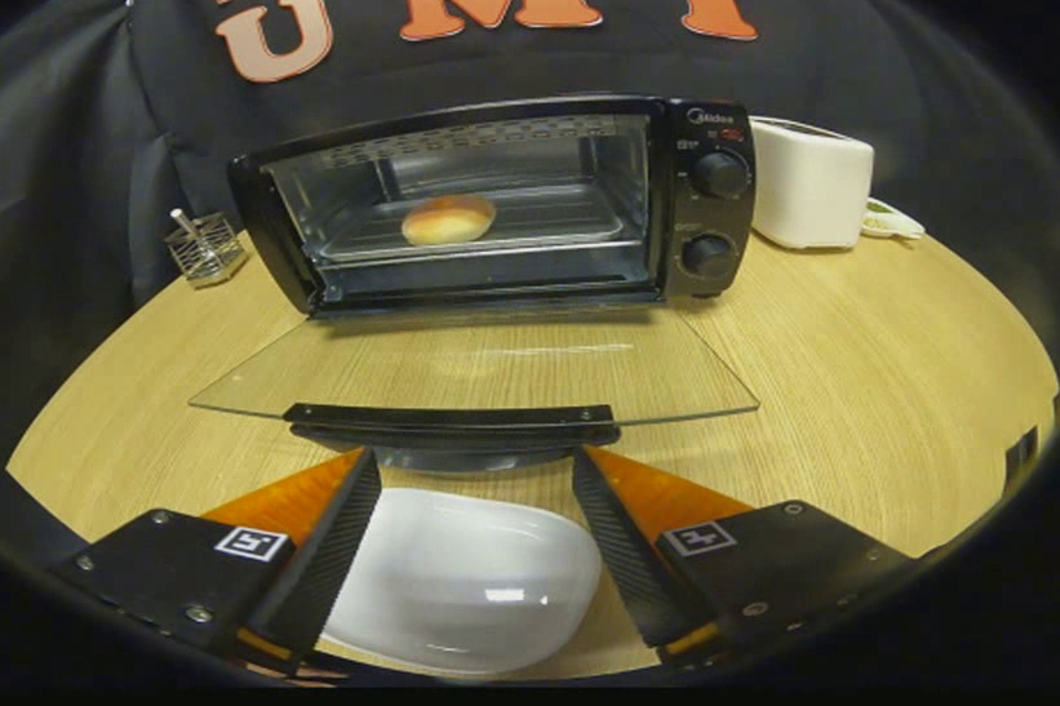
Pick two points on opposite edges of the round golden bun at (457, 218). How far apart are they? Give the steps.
True size ≈ 7.6 cm
Edge pixels: (401, 222), (494, 217)
Size in the image = √((494 − 401)² + (222 − 217)²) = 93 px
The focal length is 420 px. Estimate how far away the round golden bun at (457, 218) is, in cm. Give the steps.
Distance = focal length × true size / size in the image = 420 × 7.6 / 93 = 34.3 cm
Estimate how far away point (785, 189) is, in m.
0.310
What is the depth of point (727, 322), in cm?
29.0
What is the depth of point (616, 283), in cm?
30.6
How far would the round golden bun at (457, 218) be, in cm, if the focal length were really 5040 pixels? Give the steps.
Distance = focal length × true size / size in the image = 5040 × 7.6 / 93 = 411.9 cm
